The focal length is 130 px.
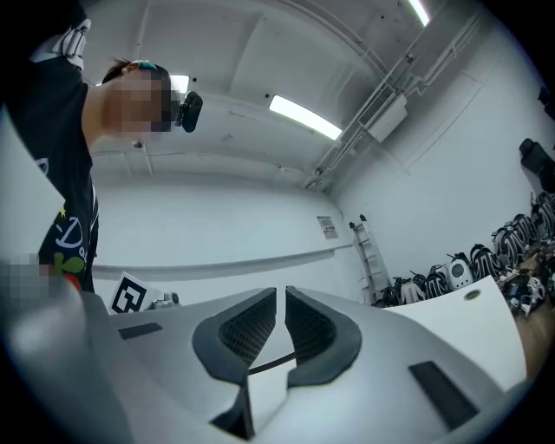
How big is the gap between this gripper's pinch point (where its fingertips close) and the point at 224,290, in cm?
171.3

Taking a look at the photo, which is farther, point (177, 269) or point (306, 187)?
point (306, 187)

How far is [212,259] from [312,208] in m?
2.215

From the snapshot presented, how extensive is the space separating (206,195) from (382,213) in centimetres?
329.9

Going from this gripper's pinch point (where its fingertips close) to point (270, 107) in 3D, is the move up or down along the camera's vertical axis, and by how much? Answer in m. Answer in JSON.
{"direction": "up", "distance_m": 1.421}

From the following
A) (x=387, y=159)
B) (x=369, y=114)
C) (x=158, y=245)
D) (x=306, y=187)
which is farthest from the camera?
(x=306, y=187)

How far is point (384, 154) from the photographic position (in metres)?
2.093

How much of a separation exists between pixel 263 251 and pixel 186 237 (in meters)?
1.075

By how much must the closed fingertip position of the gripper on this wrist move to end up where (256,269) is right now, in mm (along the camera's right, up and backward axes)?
(-288, -631, -1668)

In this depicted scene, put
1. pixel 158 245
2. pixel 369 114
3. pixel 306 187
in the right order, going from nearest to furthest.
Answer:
pixel 158 245, pixel 369 114, pixel 306 187

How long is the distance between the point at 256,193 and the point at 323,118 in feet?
5.401

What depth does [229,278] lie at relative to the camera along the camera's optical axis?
1.563 meters

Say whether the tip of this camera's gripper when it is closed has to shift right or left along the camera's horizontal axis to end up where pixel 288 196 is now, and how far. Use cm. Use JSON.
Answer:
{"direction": "right", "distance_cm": 24.3}

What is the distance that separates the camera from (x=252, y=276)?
1705mm

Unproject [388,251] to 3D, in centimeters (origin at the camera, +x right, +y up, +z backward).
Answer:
(218.0, -61.0, -208.8)

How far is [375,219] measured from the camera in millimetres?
2375

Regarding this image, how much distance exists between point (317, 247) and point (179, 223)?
2.248 meters

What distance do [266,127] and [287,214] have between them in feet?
5.203

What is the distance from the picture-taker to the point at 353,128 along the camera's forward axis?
2.144 m

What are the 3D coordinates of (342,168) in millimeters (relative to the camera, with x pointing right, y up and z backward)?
(1647, 1328, -2995)

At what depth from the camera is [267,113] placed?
163.3 cm

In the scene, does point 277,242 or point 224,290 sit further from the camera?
point 277,242

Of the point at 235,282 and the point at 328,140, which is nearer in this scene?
the point at 235,282

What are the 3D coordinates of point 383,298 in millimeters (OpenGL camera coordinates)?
(1792, -1310, -1646)

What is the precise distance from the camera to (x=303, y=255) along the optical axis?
2213 millimetres

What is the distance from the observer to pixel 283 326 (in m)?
1.475

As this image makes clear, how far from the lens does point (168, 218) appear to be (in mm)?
1513
